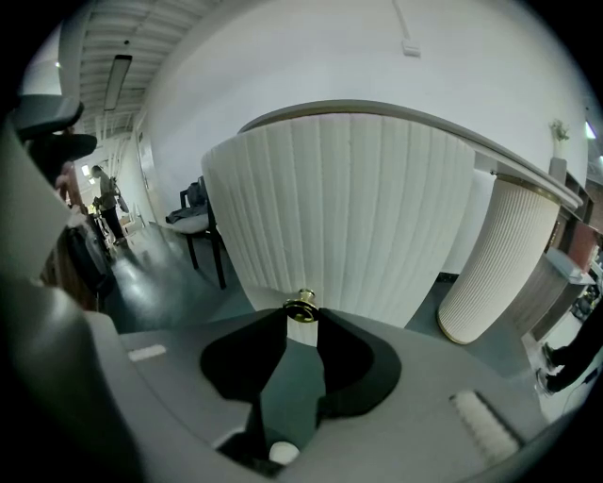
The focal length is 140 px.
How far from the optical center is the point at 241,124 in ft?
2.430

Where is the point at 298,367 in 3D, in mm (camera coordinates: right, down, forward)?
(-24, 522, 453)

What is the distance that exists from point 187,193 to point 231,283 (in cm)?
75.2

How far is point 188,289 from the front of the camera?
2.596ft

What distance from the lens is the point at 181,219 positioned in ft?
2.562

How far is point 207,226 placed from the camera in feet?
2.257

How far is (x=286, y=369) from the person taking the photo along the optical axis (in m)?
0.446

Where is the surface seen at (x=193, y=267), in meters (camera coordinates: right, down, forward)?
(-0.929, 0.245, 0.997)

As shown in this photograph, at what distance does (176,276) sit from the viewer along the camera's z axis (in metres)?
0.888

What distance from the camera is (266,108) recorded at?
65.0cm

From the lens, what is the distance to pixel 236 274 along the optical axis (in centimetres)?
93.2

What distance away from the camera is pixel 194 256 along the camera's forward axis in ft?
3.194

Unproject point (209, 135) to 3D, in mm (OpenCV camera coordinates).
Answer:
(-755, -822, 854)
